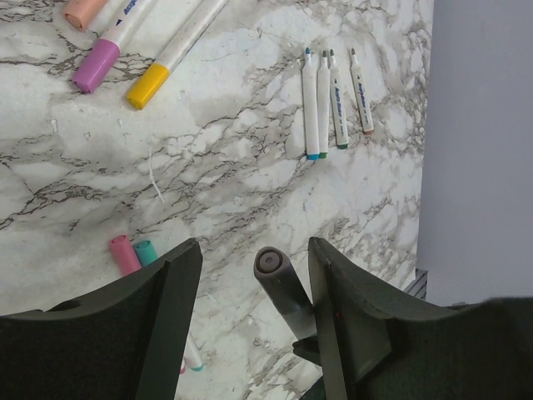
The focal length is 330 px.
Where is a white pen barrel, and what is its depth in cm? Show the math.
Pixel: (184, 43)
Endpoints: (183, 24), (199, 37)
Span in pixels = √((199 - 183)² + (37 - 24)²) = 21 px
True span ≈ 1.4 cm
Depth = focal length · true span / span in pixels = 330 · 1.4 / 21 = 22.0 cm
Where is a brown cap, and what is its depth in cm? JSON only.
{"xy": [86, 12], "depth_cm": 17.2}
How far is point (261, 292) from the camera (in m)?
0.326
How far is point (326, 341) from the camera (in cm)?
10.8
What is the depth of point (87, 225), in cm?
19.6
